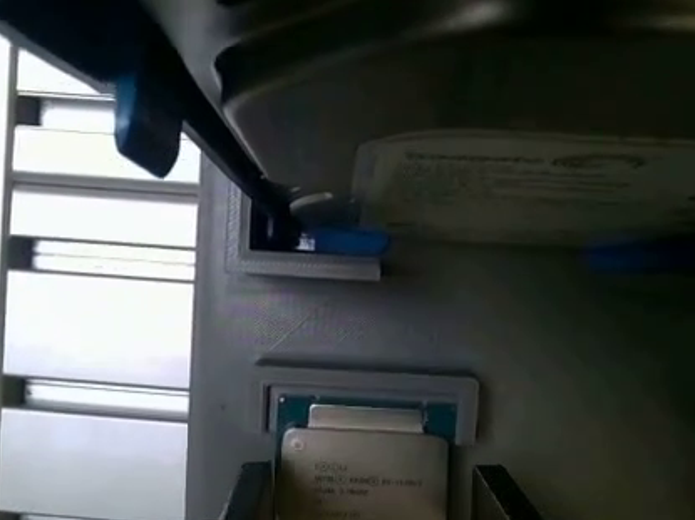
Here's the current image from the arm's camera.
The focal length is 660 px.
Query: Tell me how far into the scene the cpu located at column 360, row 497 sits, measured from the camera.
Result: roughly 15.7 centimetres
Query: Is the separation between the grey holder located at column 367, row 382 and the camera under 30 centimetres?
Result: yes
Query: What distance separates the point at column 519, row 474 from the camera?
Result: roughly 17.1 centimetres
